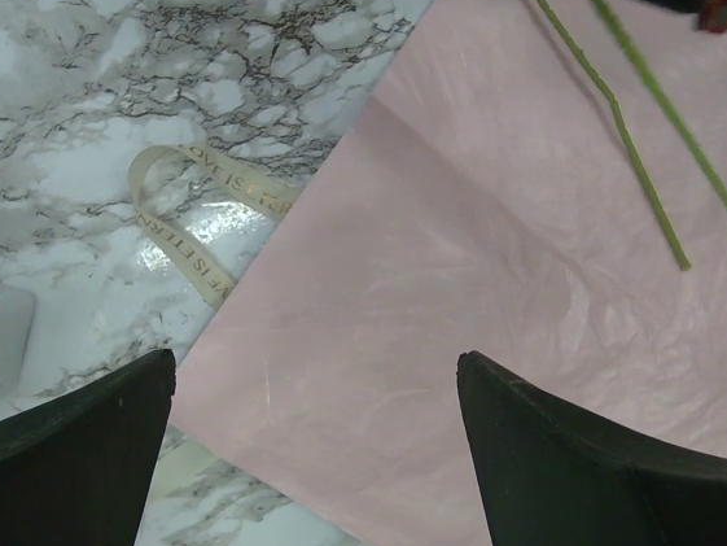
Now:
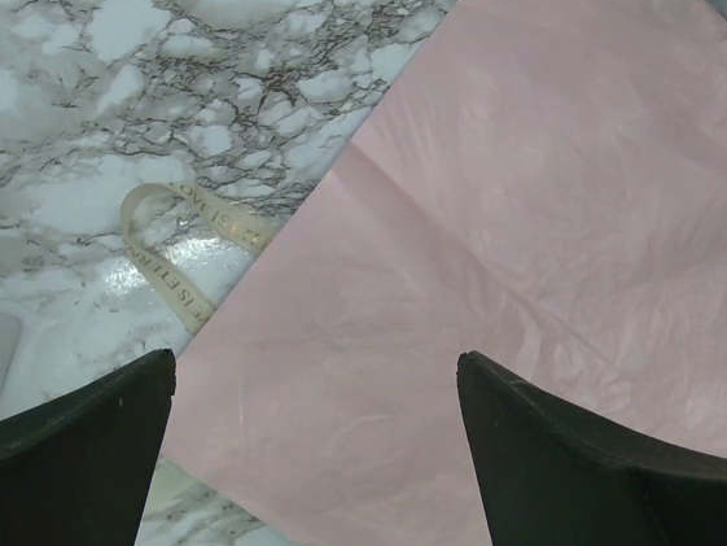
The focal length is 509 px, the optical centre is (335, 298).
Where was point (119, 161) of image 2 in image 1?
[126, 124]
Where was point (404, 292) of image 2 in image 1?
[435, 254]
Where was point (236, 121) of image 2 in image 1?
[247, 74]
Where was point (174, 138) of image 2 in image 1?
[182, 96]
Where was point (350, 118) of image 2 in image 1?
[371, 65]
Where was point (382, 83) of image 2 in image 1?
[406, 24]
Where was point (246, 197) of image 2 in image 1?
[261, 157]
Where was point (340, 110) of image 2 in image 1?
[359, 57]
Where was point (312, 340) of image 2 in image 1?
[337, 309]
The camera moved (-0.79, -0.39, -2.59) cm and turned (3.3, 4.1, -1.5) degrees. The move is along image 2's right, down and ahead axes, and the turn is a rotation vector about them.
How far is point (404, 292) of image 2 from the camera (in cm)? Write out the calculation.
Same point in image 1: (435, 254)
Lens distortion: small
With the camera's turn undone = (435, 254) rotated by (-3.3, -4.1, 1.5) degrees = (398, 286)
Disparity in x = 398 − 404 = -6 px, too small to triangulate
Depth by eye ≈ 39.3 cm
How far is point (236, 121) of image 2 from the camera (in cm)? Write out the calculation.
Same point in image 1: (247, 74)
Lens distortion: small
With the camera's turn undone = (247, 74) rotated by (-3.3, -4.1, 1.5) degrees = (217, 103)
Disparity in x = 217 − 236 = -19 px
Pixels from centre = 217 − 335 = -118 px
Depth = (focal length × move right − pixels from centre × move ahead) / disparity = (509 × (-0.79) − (-118) × (-2.59)) / (-19) = (-402.11 − 305.62) / (-19) = -707.73 / (-19) = 37.2 cm
